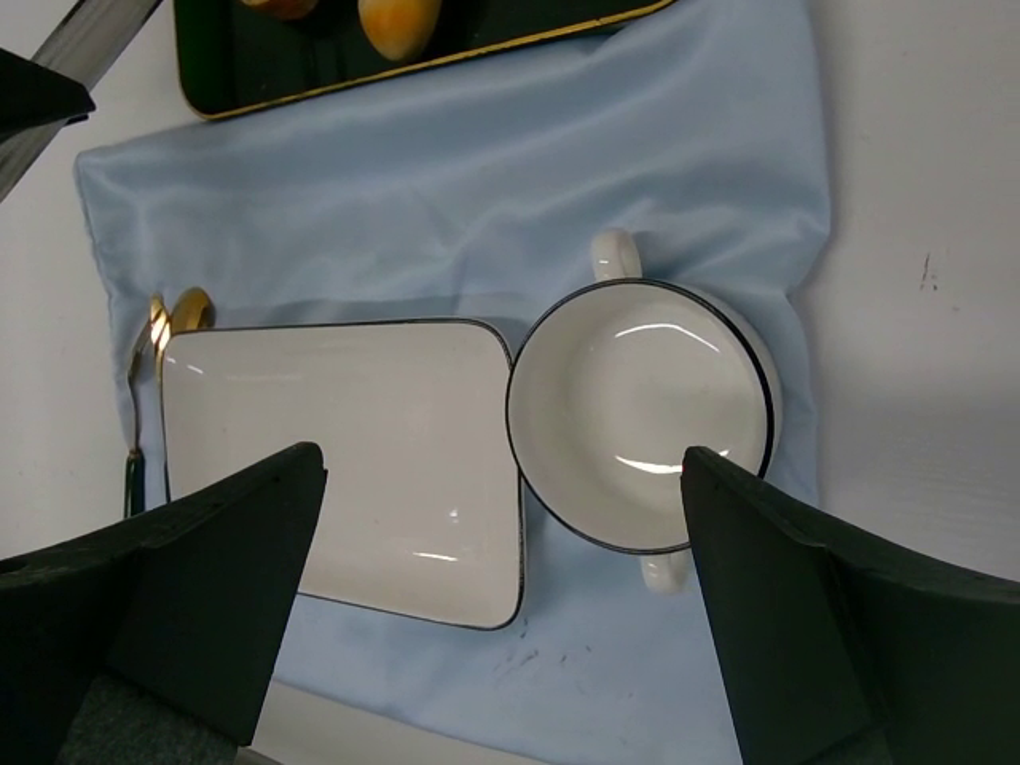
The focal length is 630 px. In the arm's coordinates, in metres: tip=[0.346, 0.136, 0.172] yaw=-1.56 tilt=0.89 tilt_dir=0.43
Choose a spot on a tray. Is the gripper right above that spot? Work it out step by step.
Tray: pixel (243, 59)
Where the gripper would land: (657, 400)
Gap right in the picture ≈ -0.256 m
Gap up in the picture ≈ 0.192 m
Picture right, in the arm's axes = (cos(yaw), sin(yaw)) = (cos(-1.56), sin(-1.56)) = (0.011, -1.000)
Picture up, in the arm's axes = (-sin(yaw), cos(yaw)) = (1.000, 0.011)
Move = gap right * picture right + gap up * picture up = -0.256 * (0.011, -1.000) + 0.192 * (1.000, 0.011) = (0.189, 0.258) m
Target = tip + move = (0.346, 0.136) + (0.189, 0.258) = (0.535, 0.394) m
Distance to move = sqrt(0.189^2 + 0.258^2) = 0.320 m
Lined up (within 0.02 m)? 0.320 >= 0.02, so no
